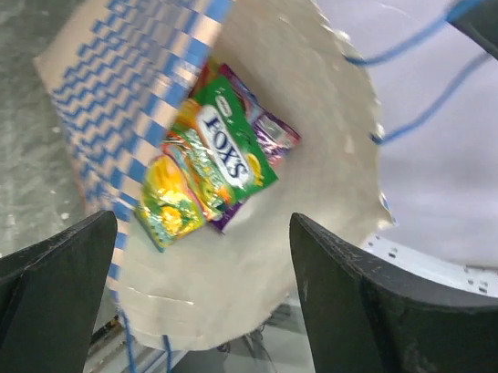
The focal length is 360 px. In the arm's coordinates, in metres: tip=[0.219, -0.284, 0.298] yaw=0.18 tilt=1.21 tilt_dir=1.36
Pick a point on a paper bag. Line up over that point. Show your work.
Paper bag: at (119, 69)
Spot straight below the gripper: (13, 231)
Error right in the image ≈ 0.007 m
Error up in the image ≈ 0.109 m
Image right, in the arm's axes = (cos(yaw), sin(yaw)) = (cos(0.18), sin(0.18)) = (0.984, 0.179)
Image up, in the arm's axes = (-sin(yaw), cos(yaw)) = (-0.179, 0.984)
Move = error right · image right + error up · image up = 0.007 · (0.984, 0.179) + 0.109 · (-0.179, 0.984) = (-0.013, 0.109) m
Target = tip + move = (0.219, -0.284) + (-0.013, 0.109) = (0.206, -0.175) m
Length of the move = √((-0.013)² + 0.109²) = 0.110 m
Lined up to begin with (within 0.02 m)? 0.110 ≥ 0.02, so no
